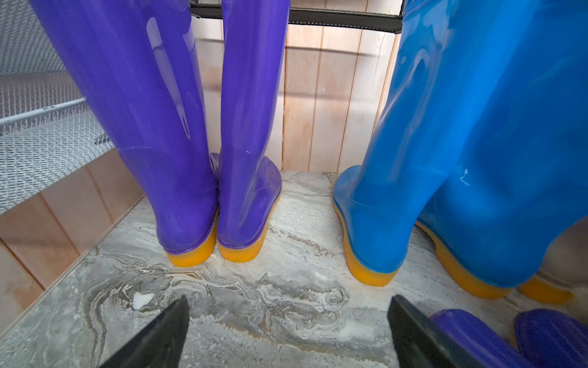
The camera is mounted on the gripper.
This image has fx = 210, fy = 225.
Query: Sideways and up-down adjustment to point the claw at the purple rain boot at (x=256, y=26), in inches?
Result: That's 0.8 in left and 4.5 in up.
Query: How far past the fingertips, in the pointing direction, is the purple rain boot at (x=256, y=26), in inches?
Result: Estimated 3.8 in.
